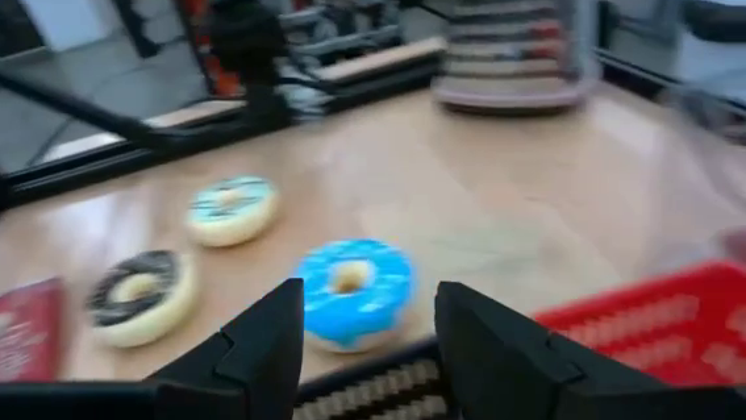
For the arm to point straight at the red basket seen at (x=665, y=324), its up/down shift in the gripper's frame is 2.3 inches down.
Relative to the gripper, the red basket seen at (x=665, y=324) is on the right.
